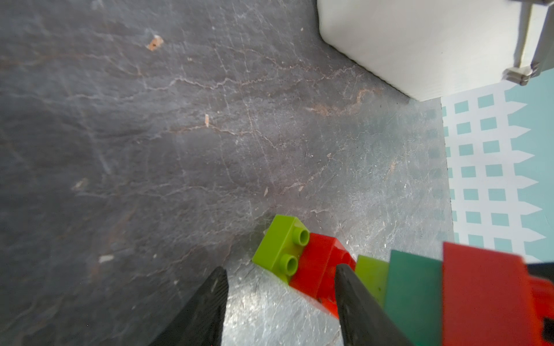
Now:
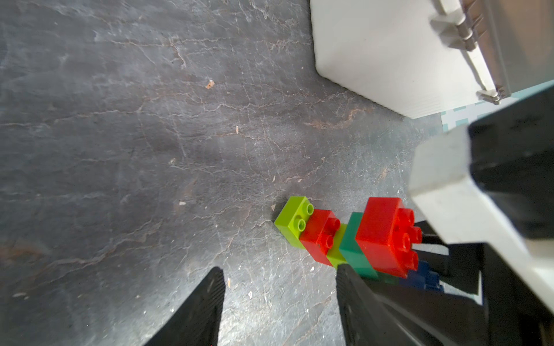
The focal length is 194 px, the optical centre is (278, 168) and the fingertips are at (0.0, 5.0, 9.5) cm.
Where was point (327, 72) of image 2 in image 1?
[334, 38]
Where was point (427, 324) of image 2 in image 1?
out of view
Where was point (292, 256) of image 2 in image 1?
[293, 295]
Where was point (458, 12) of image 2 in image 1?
out of view
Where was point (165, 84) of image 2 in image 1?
[54, 35]
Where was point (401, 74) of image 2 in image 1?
[430, 42]
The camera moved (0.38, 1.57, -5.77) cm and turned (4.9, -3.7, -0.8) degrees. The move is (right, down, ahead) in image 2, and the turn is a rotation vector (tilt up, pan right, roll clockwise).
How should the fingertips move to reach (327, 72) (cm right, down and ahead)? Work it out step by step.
Match in image 1: (334, 38)
Lens distortion: small
With the camera's turn undone = (334, 38) rotated by (-4.9, 3.7, 0.8) degrees = (346, 59)
Shift in x = 346 − 327 = 19 px
Pixels from centre = 346 − 278 = 68 px
Depth = (focal length × move right − pixels from centre × move ahead) / shift = (194 × 0.38 − 68 × (-5.77)) / 19 = (73.72 − (-392.36)) / 19 = 466.08 / 19 = 24.5 cm
Right of the camera ≈ 6.2 cm
Down from the camera ≈ -11.4 cm
From the fingertips = (right, down, depth) − fingertips = (6.2, -11.4, 24.5) − (0.0, 5.0, 9.5) = (6.2, -16.4, 15.0) cm
Would the fingertips close on that exact spot? no
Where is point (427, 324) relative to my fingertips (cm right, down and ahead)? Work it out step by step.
Match in image 1: out of view, so can't triangulate
Depth by eye ≈ 10.3 cm
Right of the camera ≈ 8.0 cm
Down from the camera ≈ 7.8 cm
From the fingertips = (right, down, depth) − fingertips = (8.0, 7.8, 10.3) − (0.0, 5.0, 9.5) = (8.0, 2.8, 0.8) cm
Would the fingertips close on that exact spot? no
